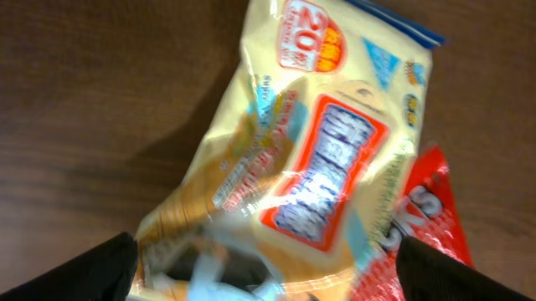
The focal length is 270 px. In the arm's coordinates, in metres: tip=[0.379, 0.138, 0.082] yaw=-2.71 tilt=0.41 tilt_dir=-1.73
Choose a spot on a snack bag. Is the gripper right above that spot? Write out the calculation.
Snack bag: at (278, 207)
Spot straight below the gripper: (244, 209)
Gap right in the picture ~ 0.017 m
Gap up in the picture ~ 0.000 m
Picture right, in the arm's axes = (cos(yaw), sin(yaw)) = (cos(-2.71), sin(-2.71)) = (-0.908, -0.418)
Picture up, in the arm's axes = (-sin(yaw), cos(yaw)) = (0.418, -0.908)
Move = gap right * picture right + gap up * picture up = 0.017 * (-0.908, -0.418) + 0.000 * (0.418, -0.908) = (-0.015, -0.007) m
Goal = tip + move = (0.379, 0.138) + (-0.015, -0.007) = (0.364, 0.131) m
Length of the move = sqrt((-0.015)**2 + (-0.007)**2) = 0.017 m
Lined up (within 0.02 m)? 0.017 < 0.02, so yes
